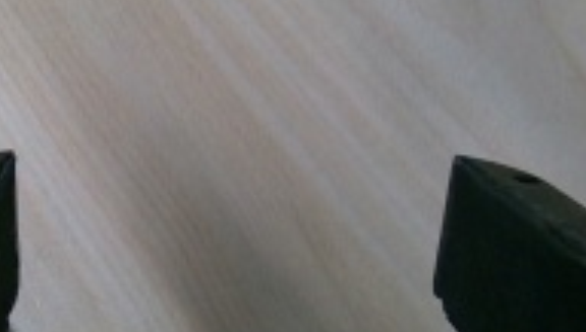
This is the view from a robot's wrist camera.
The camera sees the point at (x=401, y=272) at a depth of 15.4 cm.
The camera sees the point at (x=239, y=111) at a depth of 15.2 cm.
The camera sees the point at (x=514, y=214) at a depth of 8.9 cm.
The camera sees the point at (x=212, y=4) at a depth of 15.3 cm.
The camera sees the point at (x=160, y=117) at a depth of 15.0 cm.
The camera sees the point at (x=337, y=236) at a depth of 15.3 cm.
